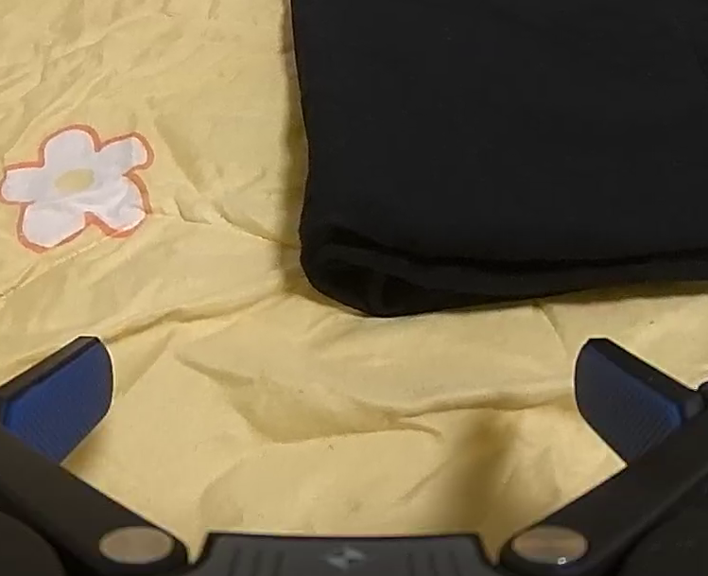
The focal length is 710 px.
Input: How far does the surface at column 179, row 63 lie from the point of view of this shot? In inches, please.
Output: 11.6 in.
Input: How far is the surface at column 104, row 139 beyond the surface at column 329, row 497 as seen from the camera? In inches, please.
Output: 3.3 in.
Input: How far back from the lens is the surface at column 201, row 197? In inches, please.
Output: 9.7 in.
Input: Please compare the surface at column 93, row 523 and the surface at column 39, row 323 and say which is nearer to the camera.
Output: The surface at column 93, row 523.
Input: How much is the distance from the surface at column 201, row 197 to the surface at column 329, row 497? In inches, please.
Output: 4.7 in.
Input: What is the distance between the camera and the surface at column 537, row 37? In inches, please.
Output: 10.5 in.
